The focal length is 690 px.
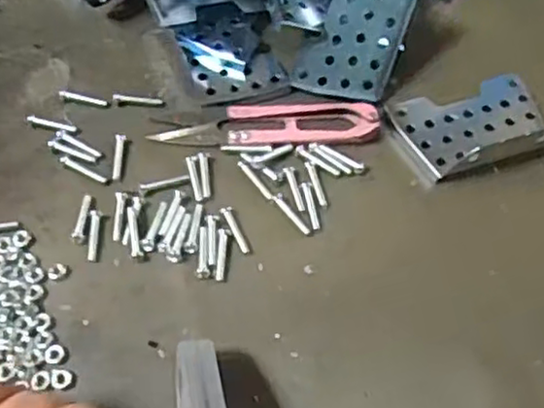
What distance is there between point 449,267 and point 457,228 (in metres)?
0.019

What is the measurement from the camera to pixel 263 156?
30.9 cm

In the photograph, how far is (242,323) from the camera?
271 millimetres

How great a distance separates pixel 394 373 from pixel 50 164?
17.1 centimetres

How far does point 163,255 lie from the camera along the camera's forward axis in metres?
0.282

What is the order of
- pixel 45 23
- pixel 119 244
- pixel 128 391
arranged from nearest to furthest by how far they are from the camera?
pixel 128 391
pixel 119 244
pixel 45 23

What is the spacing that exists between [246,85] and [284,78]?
0.061 ft

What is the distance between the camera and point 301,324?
0.273 meters

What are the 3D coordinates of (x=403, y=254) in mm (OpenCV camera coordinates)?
(55, 21, 292)

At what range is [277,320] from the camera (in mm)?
273

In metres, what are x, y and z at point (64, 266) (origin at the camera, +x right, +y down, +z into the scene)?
(-0.084, 0.025, 0.279)

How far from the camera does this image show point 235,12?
0.343m

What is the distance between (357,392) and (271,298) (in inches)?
1.95

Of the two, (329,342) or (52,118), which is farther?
(52,118)

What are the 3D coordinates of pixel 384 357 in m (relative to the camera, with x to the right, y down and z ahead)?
(0.043, 0.060, 0.269)

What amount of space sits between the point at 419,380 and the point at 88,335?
0.128 metres

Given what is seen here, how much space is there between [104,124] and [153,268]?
0.078m

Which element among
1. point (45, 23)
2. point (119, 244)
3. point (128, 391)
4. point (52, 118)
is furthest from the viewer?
point (45, 23)

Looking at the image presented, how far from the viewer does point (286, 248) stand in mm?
290

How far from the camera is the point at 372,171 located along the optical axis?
1.026ft

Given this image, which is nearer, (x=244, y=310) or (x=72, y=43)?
(x=244, y=310)

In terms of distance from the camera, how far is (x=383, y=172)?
312 mm
